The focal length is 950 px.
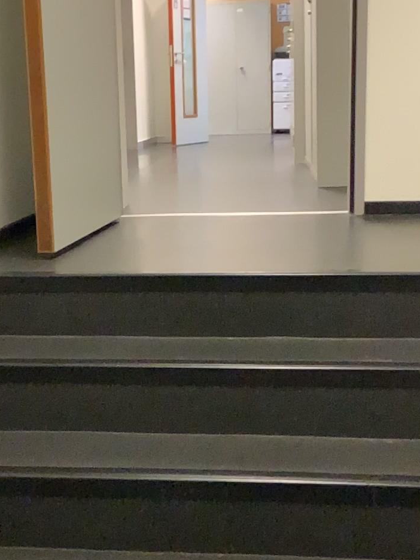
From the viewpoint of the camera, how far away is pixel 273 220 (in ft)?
11.1

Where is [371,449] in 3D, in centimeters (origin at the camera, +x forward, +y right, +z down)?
(209, 35, 37)

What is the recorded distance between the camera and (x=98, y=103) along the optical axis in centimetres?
305

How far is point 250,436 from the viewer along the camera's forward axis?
85.8 inches

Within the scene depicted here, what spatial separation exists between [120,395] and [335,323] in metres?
0.58

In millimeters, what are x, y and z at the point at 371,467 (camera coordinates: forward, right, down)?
(2027, 343, 397)

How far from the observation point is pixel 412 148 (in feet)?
11.6

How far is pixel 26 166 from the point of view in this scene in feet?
10.5

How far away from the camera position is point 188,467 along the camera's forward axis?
205cm

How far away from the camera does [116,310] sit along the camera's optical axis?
248 cm

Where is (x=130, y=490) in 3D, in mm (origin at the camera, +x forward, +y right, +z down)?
(2041, -173, 451)

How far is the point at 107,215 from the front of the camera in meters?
3.12

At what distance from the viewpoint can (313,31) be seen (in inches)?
197

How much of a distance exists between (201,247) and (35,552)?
1247 millimetres
